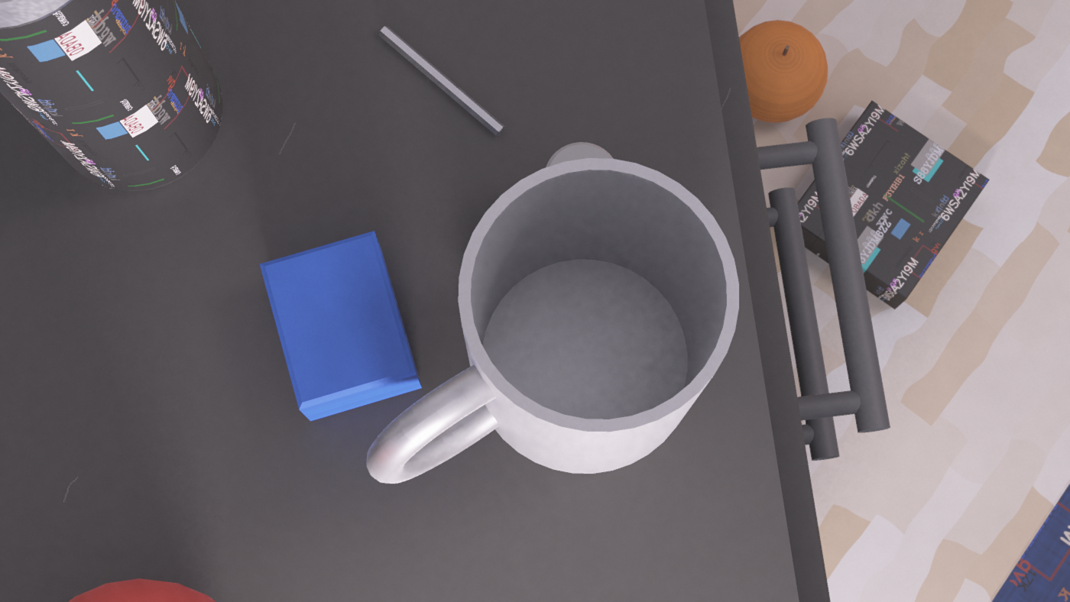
I want the one farther from the camera, the box seen at 896,202 or the mug seen at 578,324.
the box

Am I right that point 914,212 is closer to the camera than the block seen at 340,326, or not?
no

Depth reading at point 848,182?
87.2cm

How far is the mug seen at 578,324 located from the block seen at 340,326?
7.3cm

Say how far point 848,182 is from the box seen at 896,202.
3.0cm

How far into the scene is point 760,433, counting from the camera?
44.7cm

Give the 3D distance separating point 760,433 and point 411,110.
14.8cm

